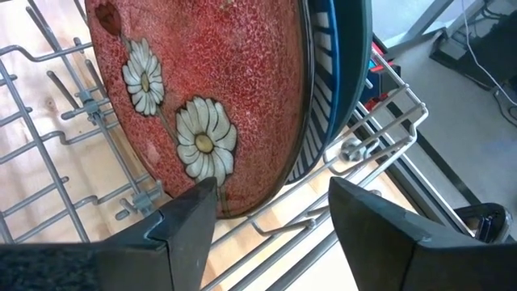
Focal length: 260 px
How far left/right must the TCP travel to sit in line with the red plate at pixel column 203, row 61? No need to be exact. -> left by 0.04 m
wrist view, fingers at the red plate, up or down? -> up
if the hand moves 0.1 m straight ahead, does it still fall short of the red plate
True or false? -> false
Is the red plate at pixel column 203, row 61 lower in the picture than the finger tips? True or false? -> false
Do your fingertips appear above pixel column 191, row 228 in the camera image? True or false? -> true
